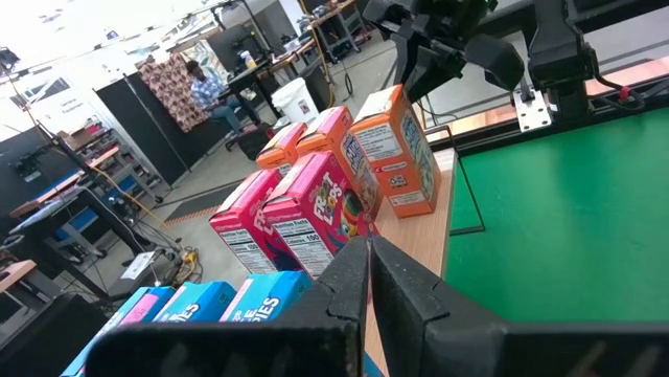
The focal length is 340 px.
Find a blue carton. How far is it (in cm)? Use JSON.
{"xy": [199, 304], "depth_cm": 19.5}
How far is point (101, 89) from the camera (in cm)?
443.2
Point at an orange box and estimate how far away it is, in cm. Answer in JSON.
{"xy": [387, 130], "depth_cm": 31.2}
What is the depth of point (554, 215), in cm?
47.0
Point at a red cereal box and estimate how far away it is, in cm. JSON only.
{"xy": [315, 213], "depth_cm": 26.2}
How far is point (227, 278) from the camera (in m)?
2.44
